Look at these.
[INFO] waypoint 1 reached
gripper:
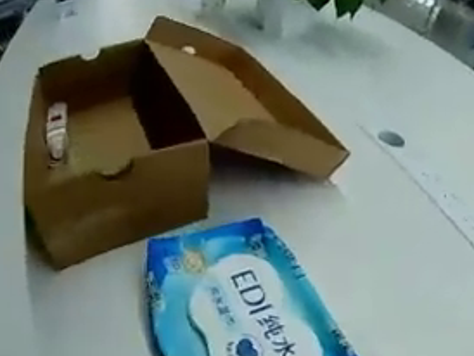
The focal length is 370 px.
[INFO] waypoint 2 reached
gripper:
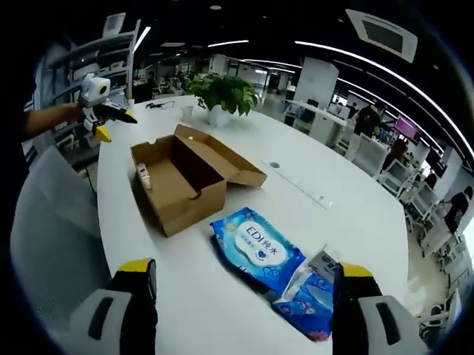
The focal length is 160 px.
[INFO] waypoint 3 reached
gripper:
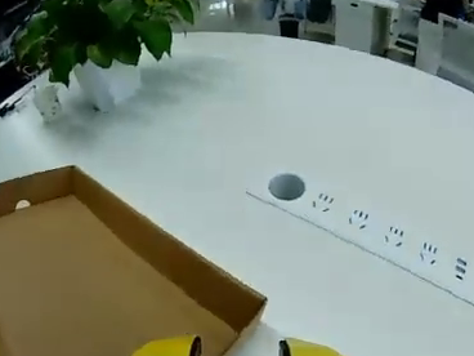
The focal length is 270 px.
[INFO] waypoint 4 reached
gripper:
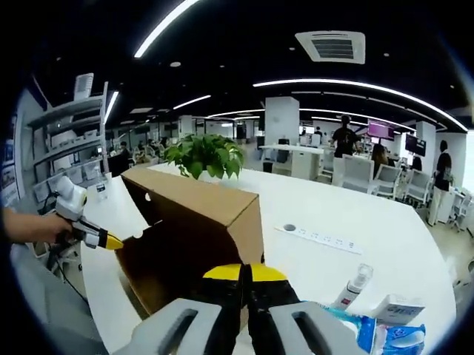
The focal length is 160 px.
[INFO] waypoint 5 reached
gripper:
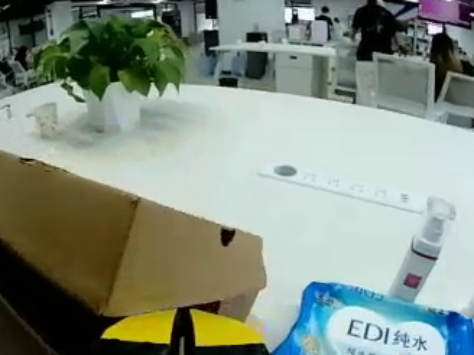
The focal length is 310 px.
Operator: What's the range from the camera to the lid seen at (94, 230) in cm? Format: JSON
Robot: {"estimate_cm": 8.6}
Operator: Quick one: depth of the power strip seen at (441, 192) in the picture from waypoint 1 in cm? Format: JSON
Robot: {"estimate_cm": 41.3}
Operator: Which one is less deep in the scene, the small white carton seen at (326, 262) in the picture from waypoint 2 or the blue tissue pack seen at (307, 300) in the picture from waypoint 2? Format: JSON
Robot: {"estimate": "blue tissue pack"}
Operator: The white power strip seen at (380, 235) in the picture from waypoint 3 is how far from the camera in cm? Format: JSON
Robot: {"estimate_cm": 24.3}
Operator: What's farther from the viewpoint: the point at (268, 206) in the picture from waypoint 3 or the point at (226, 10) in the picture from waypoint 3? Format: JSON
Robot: {"estimate": "point at (226, 10) in the picture from waypoint 3"}
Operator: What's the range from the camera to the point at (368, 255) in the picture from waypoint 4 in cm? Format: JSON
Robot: {"estimate_cm": 31.8}
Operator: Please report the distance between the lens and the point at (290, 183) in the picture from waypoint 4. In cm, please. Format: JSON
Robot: {"estimate_cm": 90.8}
